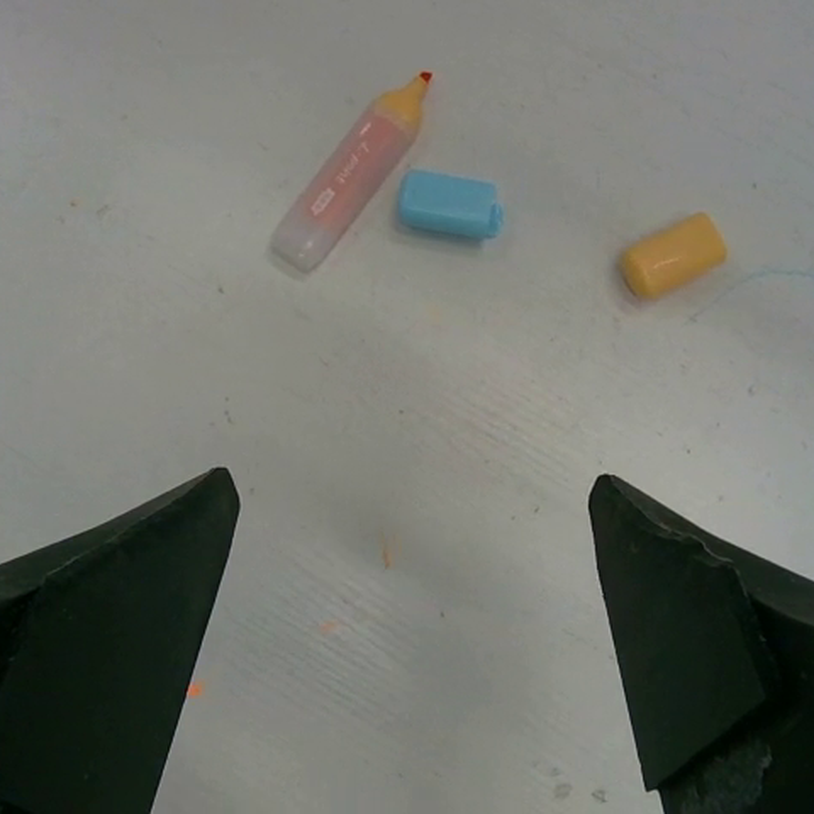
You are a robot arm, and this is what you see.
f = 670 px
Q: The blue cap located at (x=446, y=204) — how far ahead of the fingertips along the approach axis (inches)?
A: 6.4 inches
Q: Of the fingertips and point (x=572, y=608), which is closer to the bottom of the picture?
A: point (x=572, y=608)
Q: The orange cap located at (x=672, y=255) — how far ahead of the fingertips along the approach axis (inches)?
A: 5.7 inches
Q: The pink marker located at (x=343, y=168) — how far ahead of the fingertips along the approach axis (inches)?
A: 7.1 inches
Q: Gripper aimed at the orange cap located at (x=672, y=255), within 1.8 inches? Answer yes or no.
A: no
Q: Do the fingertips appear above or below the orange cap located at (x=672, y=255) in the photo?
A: below
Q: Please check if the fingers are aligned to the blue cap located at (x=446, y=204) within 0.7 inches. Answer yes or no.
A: no
